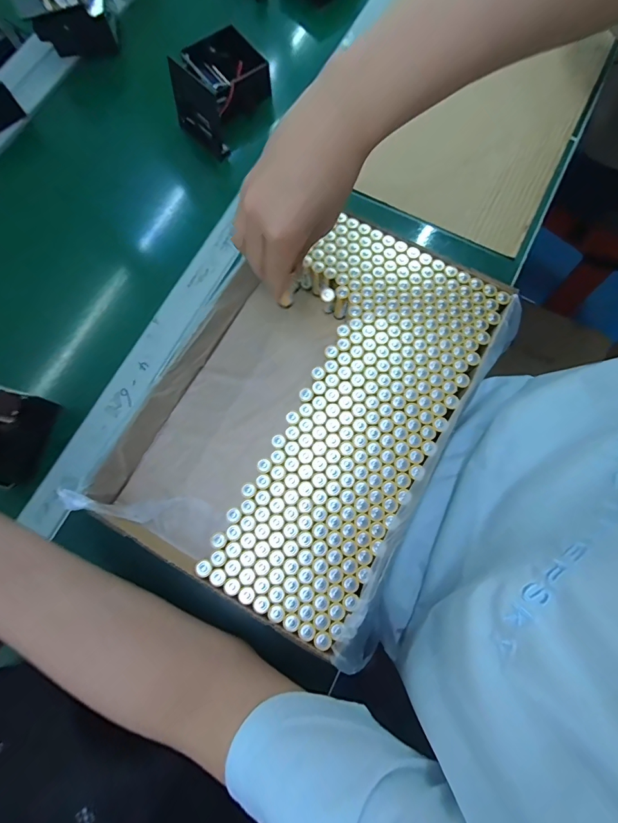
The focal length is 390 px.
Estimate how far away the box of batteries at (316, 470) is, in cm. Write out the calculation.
Edges: (419, 245), (214, 591)
Physical size: about 39.5 cm
Size in pixels = sqrt((419 - 214)^2 + (591 - 245)^2) = 402 px
Depth = focal length * physical size / size in pixels = 390 * 39.5 / 402 = 38.3 cm
